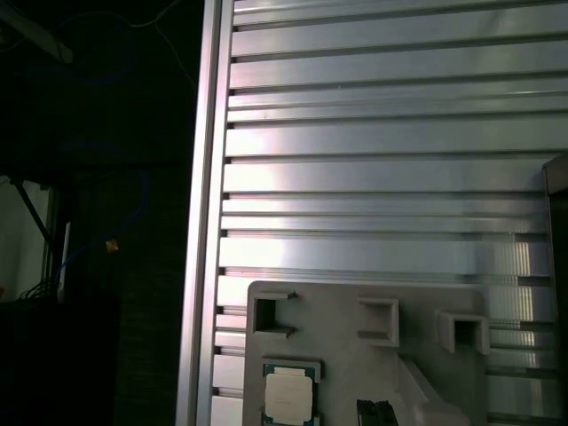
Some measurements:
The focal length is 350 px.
From where the picture was taken, point (72, 43) is about 1.42 meters away.
Of the two, point (163, 137) and point (536, 328), the one nearest the camera is point (536, 328).
The z-distance from the camera to point (102, 110) is 1.39 meters.
Point (142, 356) appears at a camera distance of 1.28 meters.
Given point (343, 252) and point (16, 47), the farther one from the lens is point (16, 47).
